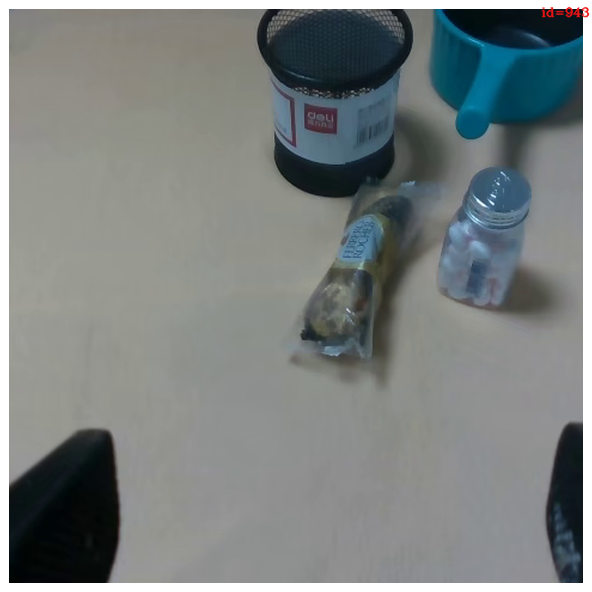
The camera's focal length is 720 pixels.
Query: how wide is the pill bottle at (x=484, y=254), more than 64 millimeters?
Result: No
